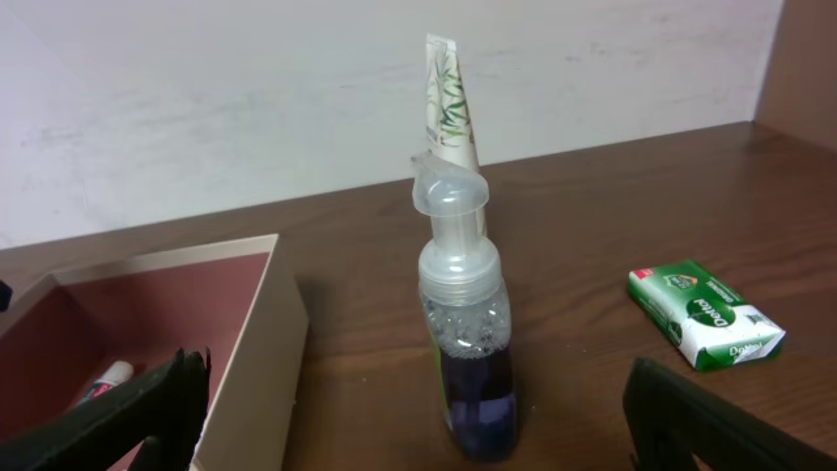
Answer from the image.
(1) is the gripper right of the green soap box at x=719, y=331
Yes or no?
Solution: no
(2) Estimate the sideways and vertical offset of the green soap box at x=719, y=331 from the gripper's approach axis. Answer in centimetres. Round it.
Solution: Right by 20 centimetres; down by 10 centimetres.
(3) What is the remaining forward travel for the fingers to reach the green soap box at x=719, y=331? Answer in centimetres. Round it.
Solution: 15 centimetres.
